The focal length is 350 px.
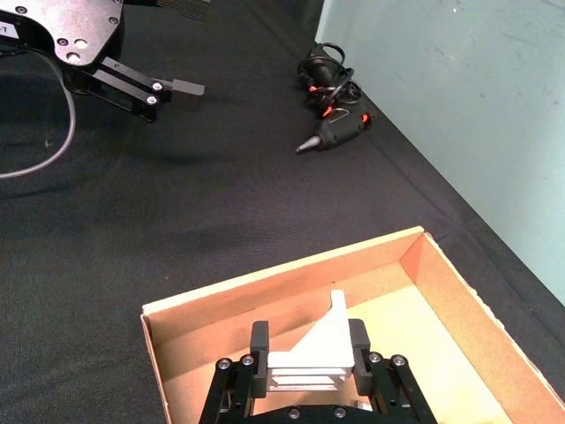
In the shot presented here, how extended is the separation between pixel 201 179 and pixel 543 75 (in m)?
0.517

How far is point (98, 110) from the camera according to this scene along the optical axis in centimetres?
30.9

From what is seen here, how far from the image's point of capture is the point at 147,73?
0.364 m

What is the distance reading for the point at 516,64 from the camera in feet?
1.713

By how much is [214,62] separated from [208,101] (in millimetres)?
82

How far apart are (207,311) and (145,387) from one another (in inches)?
1.97

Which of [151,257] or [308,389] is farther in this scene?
[151,257]

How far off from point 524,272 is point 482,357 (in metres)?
0.122

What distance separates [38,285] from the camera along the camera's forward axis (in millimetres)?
203

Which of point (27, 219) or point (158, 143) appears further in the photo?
point (158, 143)

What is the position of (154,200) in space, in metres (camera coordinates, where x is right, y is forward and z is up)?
(-0.097, 0.263, 0.009)

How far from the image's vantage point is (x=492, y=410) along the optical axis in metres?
0.224

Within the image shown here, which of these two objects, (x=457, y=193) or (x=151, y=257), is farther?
(x=457, y=193)

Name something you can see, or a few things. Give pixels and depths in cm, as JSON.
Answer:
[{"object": "angle iron", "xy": [311, 352], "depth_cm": 14.4}]

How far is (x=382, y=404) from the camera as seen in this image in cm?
11.9

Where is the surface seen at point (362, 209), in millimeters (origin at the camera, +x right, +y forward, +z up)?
(73, 315, 3)

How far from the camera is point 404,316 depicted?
253 mm

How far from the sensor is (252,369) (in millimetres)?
133
